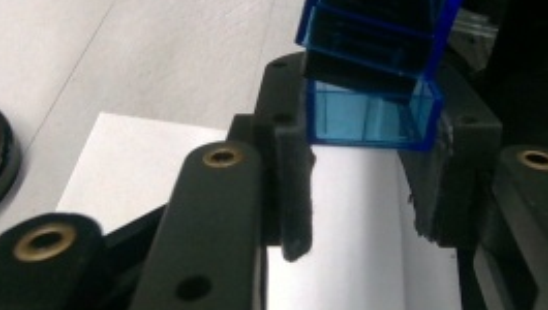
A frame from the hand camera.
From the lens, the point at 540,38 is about 41.6 cm away.
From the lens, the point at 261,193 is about 7.2 cm away.
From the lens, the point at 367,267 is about 19.5 cm away.
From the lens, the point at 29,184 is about 20.4 cm away.
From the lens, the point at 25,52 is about 24.5 cm away.
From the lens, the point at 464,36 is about 120.4 cm away.
